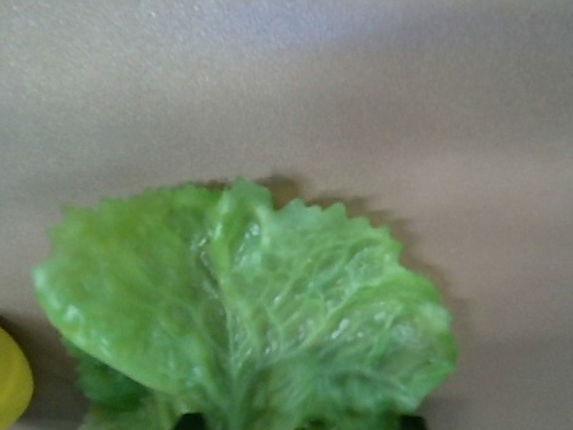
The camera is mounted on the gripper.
the point at (16, 147) or the point at (427, 118) nearer camera: The point at (427, 118)
the point at (281, 301) depth from viewpoint: 12.9 centimetres
depth at the point at (300, 376): 13.1 centimetres
viewer distance to the point at (526, 387): 13.9 centimetres
the point at (304, 325) depth from viewpoint: 13.0 centimetres
the point at (311, 360) distance from viewpoint: 13.1 centimetres
